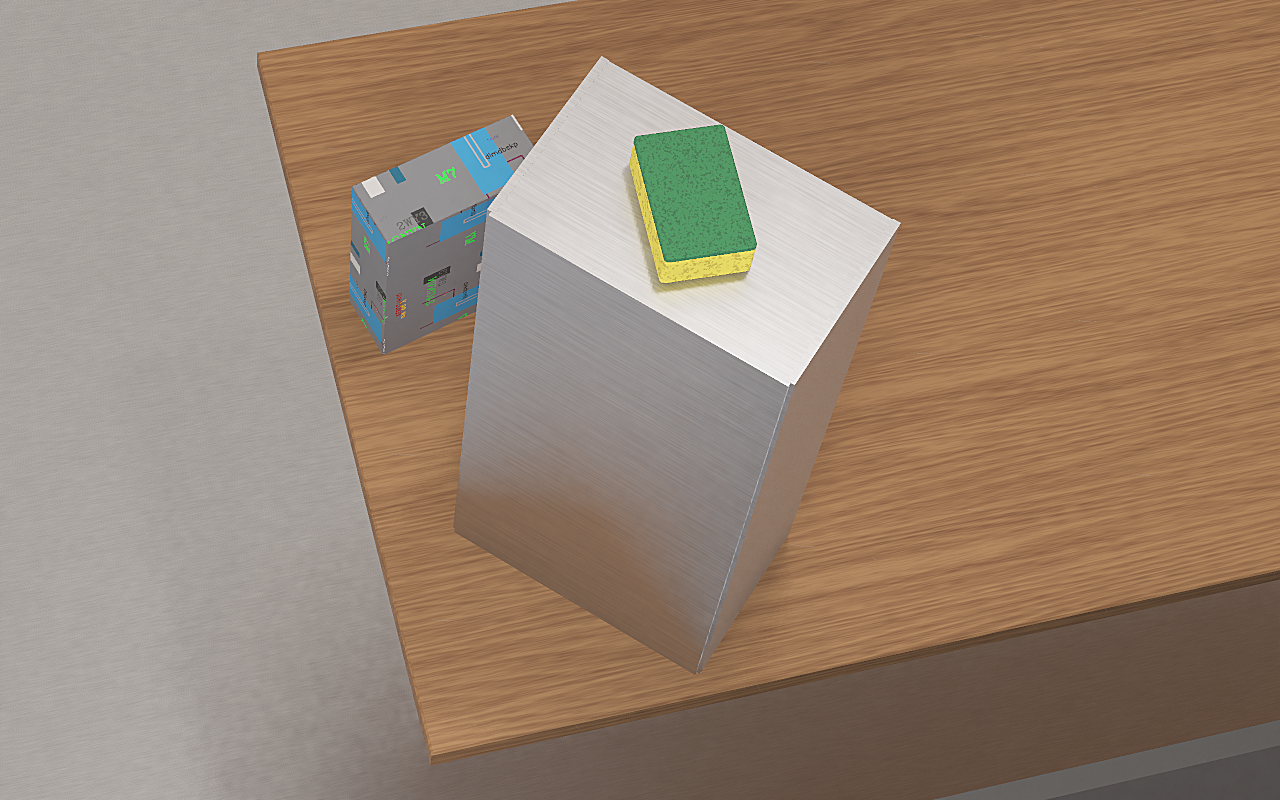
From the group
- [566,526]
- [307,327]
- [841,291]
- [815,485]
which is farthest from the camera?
[307,327]

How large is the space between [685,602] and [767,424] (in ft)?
1.208

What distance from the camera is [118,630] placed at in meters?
3.389

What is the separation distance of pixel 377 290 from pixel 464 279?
3.50 inches

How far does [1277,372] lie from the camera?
2784mm

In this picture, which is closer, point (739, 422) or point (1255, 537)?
point (739, 422)

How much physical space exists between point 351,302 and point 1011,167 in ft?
2.222

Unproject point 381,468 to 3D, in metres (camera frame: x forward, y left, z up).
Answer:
(2.638, 0.238, -0.063)

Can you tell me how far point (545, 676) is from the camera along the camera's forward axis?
256.1cm

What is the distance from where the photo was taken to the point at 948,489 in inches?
105.85

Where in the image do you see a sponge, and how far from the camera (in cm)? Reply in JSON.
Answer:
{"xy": [692, 203], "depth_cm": 209.3}

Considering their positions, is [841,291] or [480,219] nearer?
[841,291]

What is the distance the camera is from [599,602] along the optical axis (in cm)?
256.4

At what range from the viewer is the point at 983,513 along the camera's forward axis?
105.55 inches

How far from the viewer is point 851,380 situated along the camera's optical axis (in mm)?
2731

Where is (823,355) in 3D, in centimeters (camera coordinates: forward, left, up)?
(214.3, -13.8, 3.3)

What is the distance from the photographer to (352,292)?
8.824 ft

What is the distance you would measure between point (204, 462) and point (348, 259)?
2.732 ft
